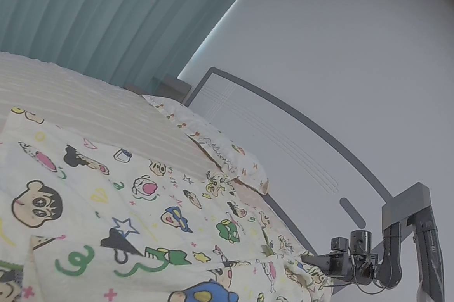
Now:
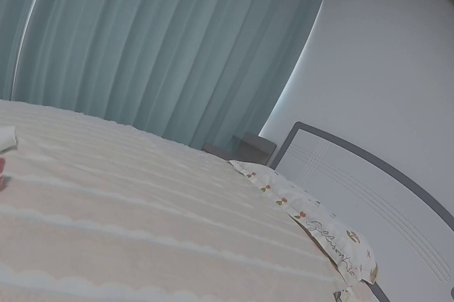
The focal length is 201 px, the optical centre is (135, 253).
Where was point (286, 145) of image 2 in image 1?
[199, 87]
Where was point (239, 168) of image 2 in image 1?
[149, 100]
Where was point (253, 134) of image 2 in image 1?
[172, 77]
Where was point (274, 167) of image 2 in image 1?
[187, 104]
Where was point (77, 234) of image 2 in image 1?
[14, 106]
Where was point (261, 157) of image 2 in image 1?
[177, 96]
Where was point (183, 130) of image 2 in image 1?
[103, 70]
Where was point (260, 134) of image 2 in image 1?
[179, 77]
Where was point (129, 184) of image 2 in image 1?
[46, 93]
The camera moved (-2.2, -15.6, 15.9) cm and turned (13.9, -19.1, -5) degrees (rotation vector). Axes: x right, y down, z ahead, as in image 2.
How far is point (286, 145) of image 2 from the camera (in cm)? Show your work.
In image 1: (199, 87)
Lens distortion: too large to triangulate
Depth by eye ≈ 97.8 cm
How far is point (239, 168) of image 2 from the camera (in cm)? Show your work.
In image 1: (149, 100)
Lens distortion: too large to triangulate
Depth by eye ≈ 82.1 cm
